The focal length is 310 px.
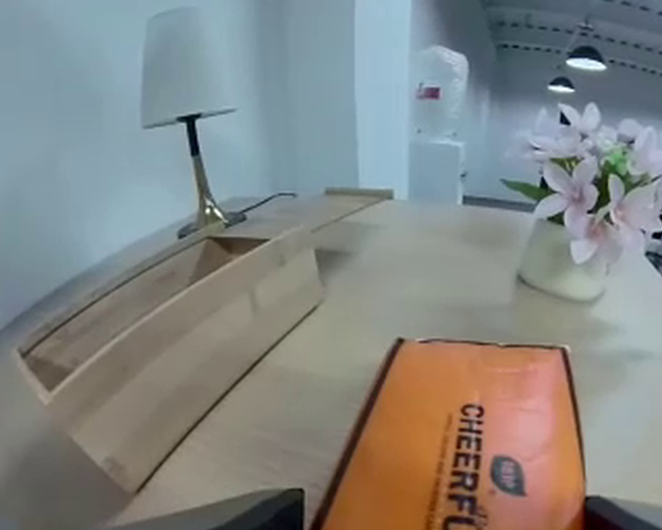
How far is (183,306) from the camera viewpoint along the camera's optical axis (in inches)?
7.79

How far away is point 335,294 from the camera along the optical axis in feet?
1.123

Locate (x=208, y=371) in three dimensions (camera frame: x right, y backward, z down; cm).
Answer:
(-8.7, -21.5, 6.8)

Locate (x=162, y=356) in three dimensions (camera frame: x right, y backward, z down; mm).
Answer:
(-102, -185, 48)

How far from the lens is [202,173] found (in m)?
0.589

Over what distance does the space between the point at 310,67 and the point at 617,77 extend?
5174mm

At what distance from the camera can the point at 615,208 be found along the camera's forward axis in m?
0.192

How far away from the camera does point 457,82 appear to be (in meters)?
1.413

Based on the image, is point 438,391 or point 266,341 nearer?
point 438,391

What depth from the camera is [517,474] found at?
6.7 centimetres

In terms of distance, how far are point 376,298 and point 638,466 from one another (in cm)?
27.1

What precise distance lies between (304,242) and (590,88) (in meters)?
5.639

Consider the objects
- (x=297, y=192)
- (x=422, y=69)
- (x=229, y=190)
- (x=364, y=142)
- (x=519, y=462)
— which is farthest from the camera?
(x=422, y=69)

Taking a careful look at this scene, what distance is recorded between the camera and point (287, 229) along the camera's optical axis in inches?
12.34

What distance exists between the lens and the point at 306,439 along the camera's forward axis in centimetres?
17.7

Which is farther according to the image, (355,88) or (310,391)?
(355,88)

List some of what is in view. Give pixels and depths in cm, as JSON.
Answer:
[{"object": "pack", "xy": [459, 439], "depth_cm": 8.4}]

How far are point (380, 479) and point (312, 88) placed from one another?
116.9 centimetres
